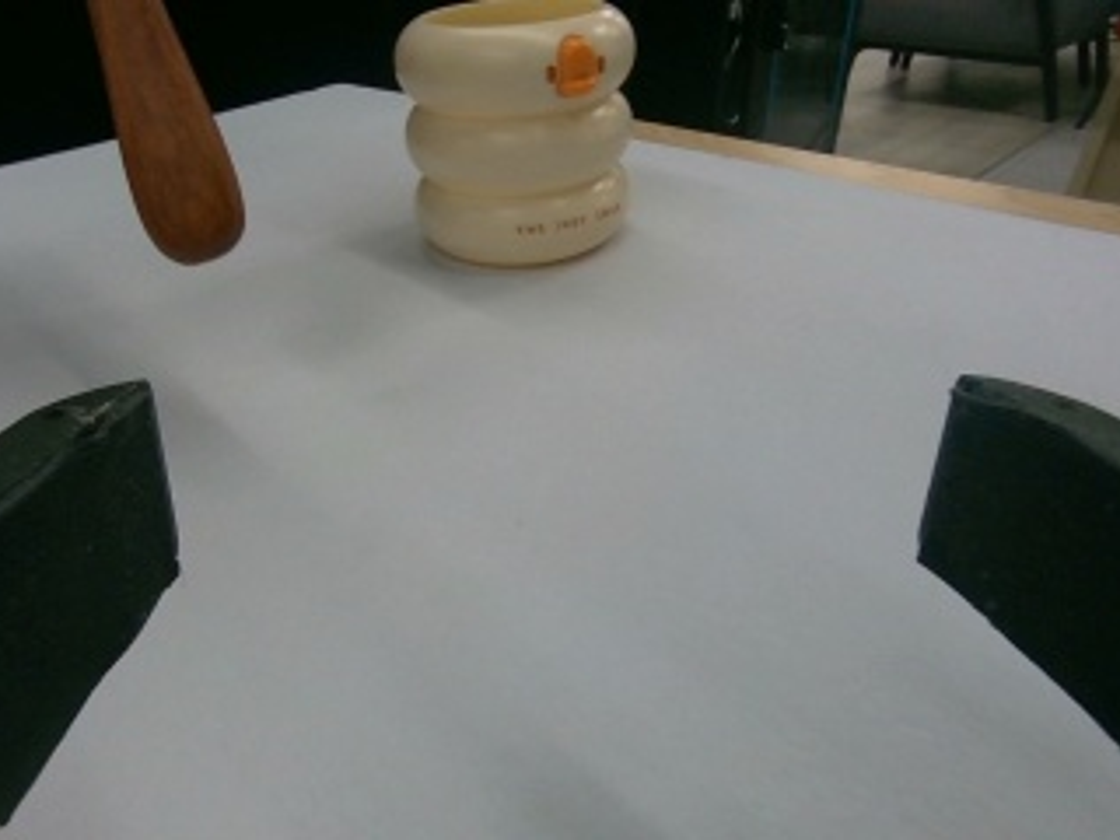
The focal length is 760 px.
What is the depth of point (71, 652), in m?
0.07
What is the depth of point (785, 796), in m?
0.14
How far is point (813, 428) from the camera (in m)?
0.24
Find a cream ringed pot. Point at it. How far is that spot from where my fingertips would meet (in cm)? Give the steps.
Where the fingertips would meet: at (552, 463), depth ≈ 11.2 cm
Cream ringed pot: at (516, 134), depth ≈ 30.7 cm
Forward = object depth − fingertip depth = 30.7 − 11.2 = 19.5 cm
Right of the fingertips ≈ 0.1 cm
Down from the fingertips ≈ -12.2 cm
Total distance = √(forward² + right² + down²) = √(19.5² + 0.1² + (-12.2)²) = 23.0 cm
